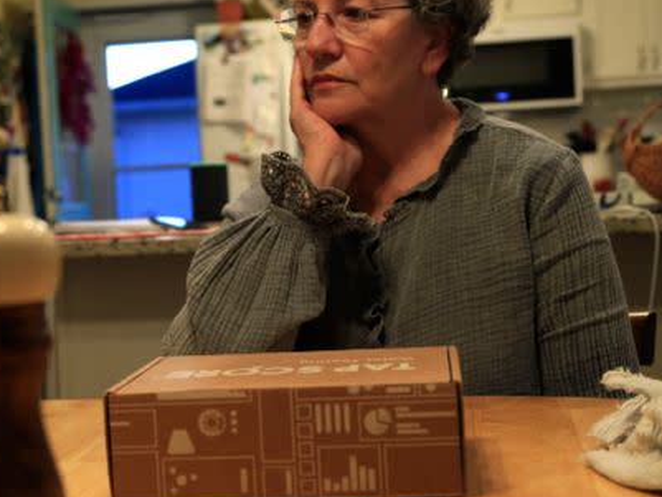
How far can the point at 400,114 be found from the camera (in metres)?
1.43

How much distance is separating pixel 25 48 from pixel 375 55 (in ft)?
13.3

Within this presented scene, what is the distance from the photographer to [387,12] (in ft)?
4.56

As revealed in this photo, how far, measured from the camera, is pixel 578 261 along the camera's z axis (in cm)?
129

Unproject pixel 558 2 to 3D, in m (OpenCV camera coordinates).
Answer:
(1.13, -1.22, 4.80)

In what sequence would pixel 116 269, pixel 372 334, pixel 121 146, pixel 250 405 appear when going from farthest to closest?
pixel 121 146 → pixel 116 269 → pixel 372 334 → pixel 250 405

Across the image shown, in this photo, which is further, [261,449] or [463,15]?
[463,15]

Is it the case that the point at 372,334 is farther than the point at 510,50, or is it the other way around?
the point at 510,50

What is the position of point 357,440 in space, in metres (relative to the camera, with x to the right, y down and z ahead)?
(0.02, 0.13, 0.67)

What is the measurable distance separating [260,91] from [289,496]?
417 cm

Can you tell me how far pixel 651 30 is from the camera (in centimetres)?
479

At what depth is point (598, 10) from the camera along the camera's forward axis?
4794mm

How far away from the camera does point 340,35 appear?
4.50 ft

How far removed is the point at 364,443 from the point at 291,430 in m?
0.05

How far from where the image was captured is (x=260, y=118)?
4.74 metres

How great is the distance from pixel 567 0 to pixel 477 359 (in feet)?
12.8

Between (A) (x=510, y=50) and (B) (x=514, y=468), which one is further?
(A) (x=510, y=50)

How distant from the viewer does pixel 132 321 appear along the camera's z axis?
2.15m

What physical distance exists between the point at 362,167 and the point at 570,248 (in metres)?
0.34

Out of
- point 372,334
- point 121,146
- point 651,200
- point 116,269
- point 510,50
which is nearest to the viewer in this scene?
point 372,334

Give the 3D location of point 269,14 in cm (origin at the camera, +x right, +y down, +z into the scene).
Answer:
(-31, -118, 486)

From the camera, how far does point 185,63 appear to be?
5.66m

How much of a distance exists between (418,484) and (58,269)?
39cm
